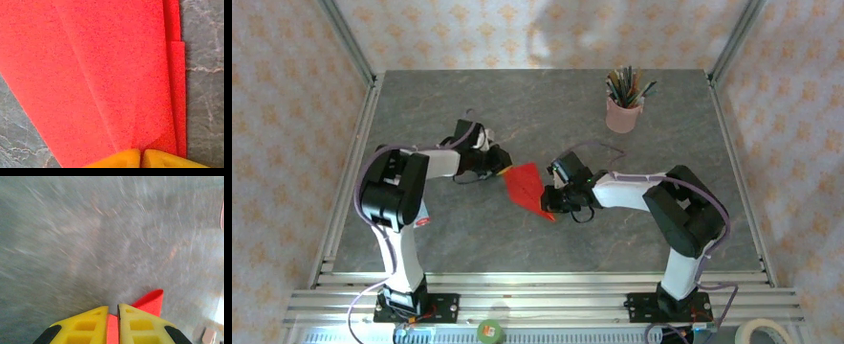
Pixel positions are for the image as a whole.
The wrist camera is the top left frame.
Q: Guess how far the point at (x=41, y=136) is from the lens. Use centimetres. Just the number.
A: 12.0
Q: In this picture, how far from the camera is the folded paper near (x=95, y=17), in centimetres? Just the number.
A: 8.6
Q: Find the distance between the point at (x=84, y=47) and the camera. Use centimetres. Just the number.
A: 9.1
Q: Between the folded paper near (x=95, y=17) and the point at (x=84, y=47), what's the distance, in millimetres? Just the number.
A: 11
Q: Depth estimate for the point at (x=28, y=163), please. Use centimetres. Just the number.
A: 13.5
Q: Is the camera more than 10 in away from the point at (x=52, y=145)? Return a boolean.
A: False
